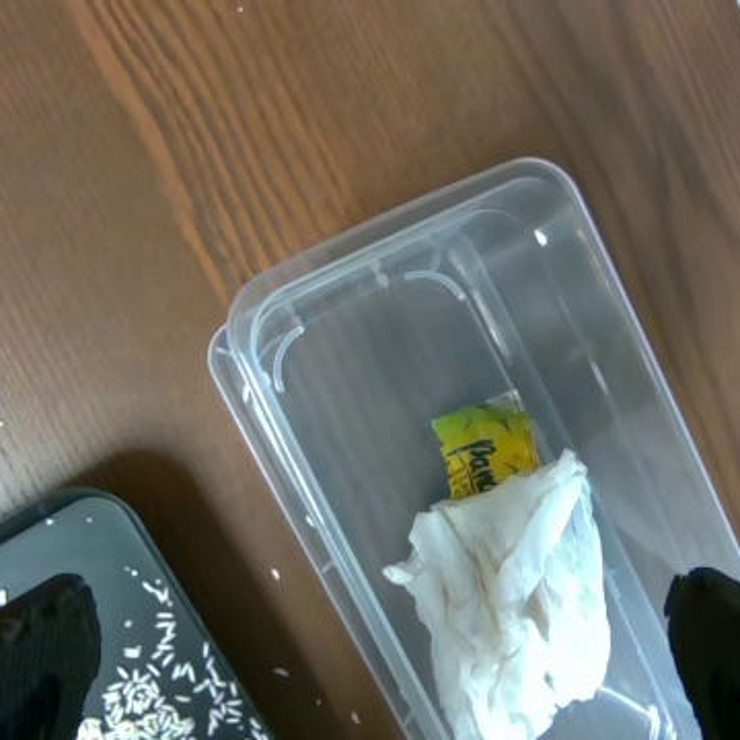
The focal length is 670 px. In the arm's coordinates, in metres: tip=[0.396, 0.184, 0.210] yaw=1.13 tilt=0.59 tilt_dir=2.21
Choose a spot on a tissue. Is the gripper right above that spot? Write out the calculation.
Tissue: at (500, 574)
Where the gripper would land: (229, 471)
Error right in the image ≈ 0.116 m
Error up in the image ≈ -0.044 m
Image right, in the arm's axes = (cos(yaw), sin(yaw)) = (cos(1.13), sin(1.13)) = (0.427, 0.904)
Image up, in the arm's axes = (-sin(yaw), cos(yaw)) = (-0.904, 0.427)
Move = error right * image right + error up * image up = 0.116 * (0.427, 0.904) + (-0.044) * (-0.904, 0.427) = (0.089, 0.086) m
Target = tip + move = (0.396, 0.184) + (0.089, 0.086) = (0.485, 0.270) m
Distance to move = sqrt(0.089^2 + 0.086^2) = 0.124 m
Lined up (within 0.02 m)? 0.124 >= 0.02, so no
